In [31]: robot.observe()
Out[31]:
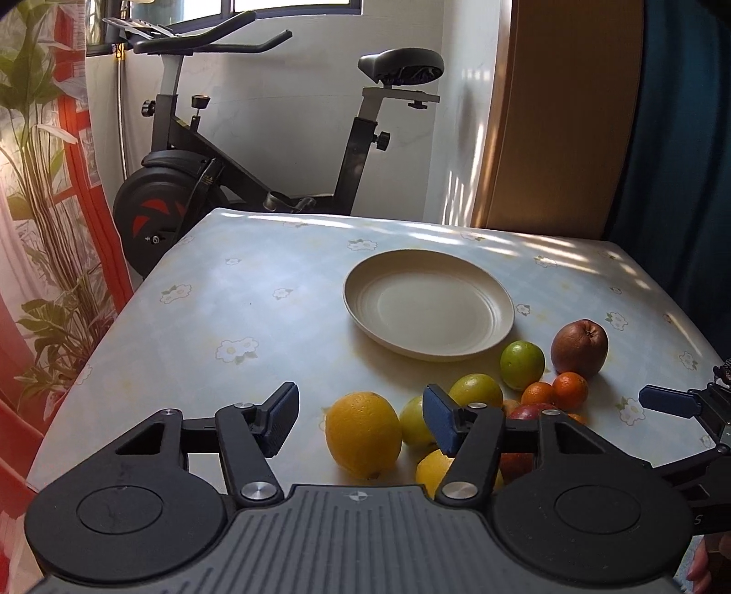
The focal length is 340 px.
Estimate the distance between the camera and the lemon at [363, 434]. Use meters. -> approx. 0.217 meters
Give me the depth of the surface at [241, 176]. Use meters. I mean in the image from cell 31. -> approx. 0.881 meters
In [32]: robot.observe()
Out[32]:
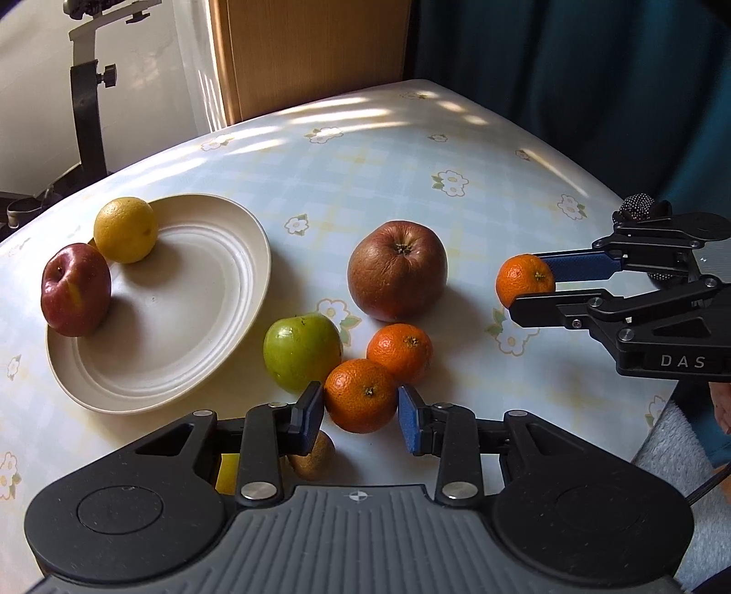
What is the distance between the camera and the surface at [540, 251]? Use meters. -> approx. 0.282 meters
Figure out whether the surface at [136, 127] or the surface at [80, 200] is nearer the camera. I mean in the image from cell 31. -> the surface at [80, 200]
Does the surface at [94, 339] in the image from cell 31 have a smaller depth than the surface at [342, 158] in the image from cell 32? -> no
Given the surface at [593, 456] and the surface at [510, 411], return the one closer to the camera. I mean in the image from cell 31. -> the surface at [593, 456]
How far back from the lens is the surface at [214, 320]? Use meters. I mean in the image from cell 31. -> approx. 0.370 meters
